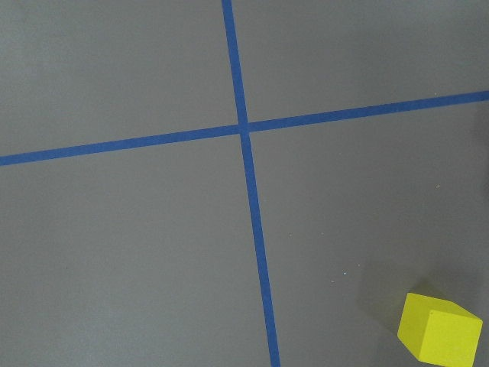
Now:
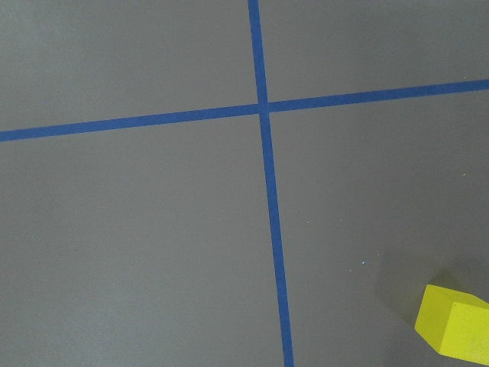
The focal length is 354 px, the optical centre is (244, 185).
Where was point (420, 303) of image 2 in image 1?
[401, 312]
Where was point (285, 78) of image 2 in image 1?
[263, 99]
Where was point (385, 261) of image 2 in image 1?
[366, 272]
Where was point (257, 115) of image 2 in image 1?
[238, 135]
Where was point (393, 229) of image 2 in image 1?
[372, 240]
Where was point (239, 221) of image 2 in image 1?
[224, 237]
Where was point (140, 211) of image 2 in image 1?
[128, 230]
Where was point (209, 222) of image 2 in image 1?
[195, 238]
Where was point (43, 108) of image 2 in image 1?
[34, 135]
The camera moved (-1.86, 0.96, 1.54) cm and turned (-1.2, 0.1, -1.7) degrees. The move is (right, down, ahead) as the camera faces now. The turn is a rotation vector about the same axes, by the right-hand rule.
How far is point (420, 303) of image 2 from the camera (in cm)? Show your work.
Same point in image 1: (401, 312)
Lens distortion: small
Corrected for the turn = (401, 312) rotated by (1.2, -0.1, 1.7) degrees = (395, 308)
Shift in x = 395 − 420 = -25 px
Pixels from centre = 395 − 244 = 151 px
Depth = (focal length × move right − pixels from centre × move ahead) ÷ shift = (354 × (-1.86) − 151 × 1.54) ÷ (-25) = (-658.44 − 232.54) ÷ (-25) = -890.98 ÷ (-25) = 35.6 cm
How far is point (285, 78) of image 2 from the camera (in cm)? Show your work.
Same point in image 1: (263, 99)
Lens distortion: small
Corrected for the turn = (263, 99) rotated by (1.2, -0.1, 1.7) degrees = (265, 92)
Shift in x = 265 − 285 = -20 px
Pixels from centre = 265 − 244 = 21 px
Depth = (focal length × move right − pixels from centre × move ahead) ÷ shift = (354 × (-1.86) − 21 × 1.54) ÷ (-20) = (-658.44 − 32.34) ÷ (-20) = -690.78 ÷ (-20) = 34.5 cm
